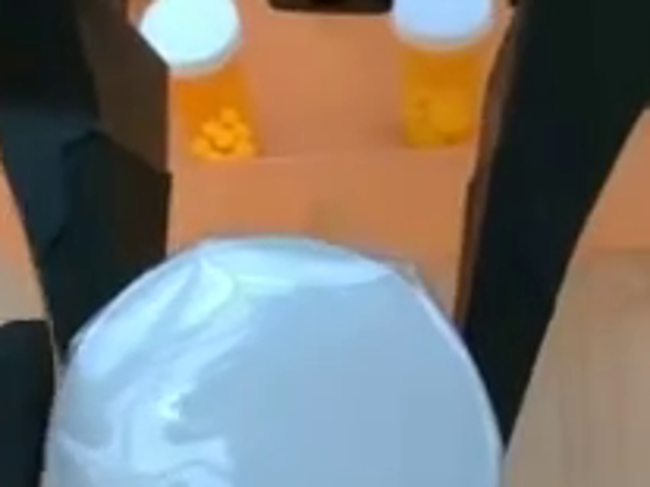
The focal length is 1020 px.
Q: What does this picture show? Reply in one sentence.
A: A close-up view shows a large, shiny, pale round object between two dark gripper fingers, with two white-capped orange pill bottles behind it.
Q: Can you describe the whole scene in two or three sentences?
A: A big, glossy, whitish round object fills the lower part of the view, with black gripper fingers on either side. Beyond it, two translucent orange bottles with white caps stand on an orange surface, and the left one visibly holds small yellow pieces. A pale, wood-like surface can be seen at the lower right.
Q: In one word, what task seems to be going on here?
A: Grasping
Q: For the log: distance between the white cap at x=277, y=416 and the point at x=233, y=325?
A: 0.4 in
